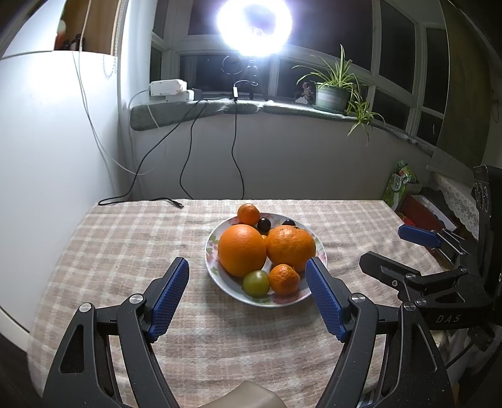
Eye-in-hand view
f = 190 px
Identify the one closer to the camera: the cloth-covered table @ <125, 238> or the potted plant @ <332, 94>.
Answer:
the cloth-covered table
Would the green tomato @ <256, 282> go between two walls 1 cm apart? True or false?
Answer:
false
